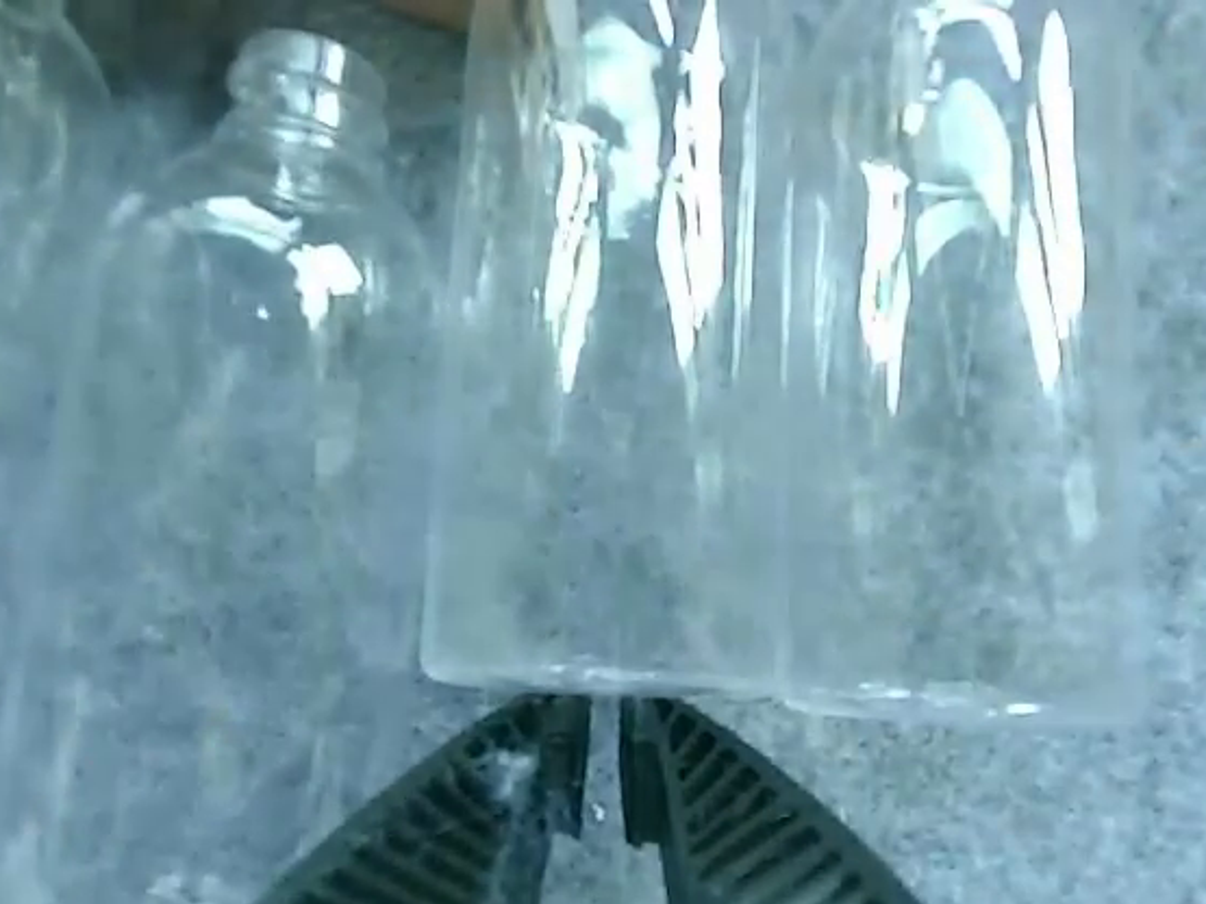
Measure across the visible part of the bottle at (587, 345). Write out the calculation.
Physical span ≈ 4.8 cm
Edge pixels: (443, 344), (776, 348)
Span in the image = √((776 - 443)² + (348 - 344)²) = 333 px
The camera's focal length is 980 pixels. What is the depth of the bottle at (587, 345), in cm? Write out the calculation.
Depth = focal length × physical span / span in the image = 980 × 4.8 / 333 = 14.1 cm
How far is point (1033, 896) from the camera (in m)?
0.134
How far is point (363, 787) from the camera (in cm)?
13.1
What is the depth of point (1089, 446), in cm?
14.3
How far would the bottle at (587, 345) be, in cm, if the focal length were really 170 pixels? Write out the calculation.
Depth = focal length × physical span / span in the image = 170 × 4.8 / 333 = 2.5 cm
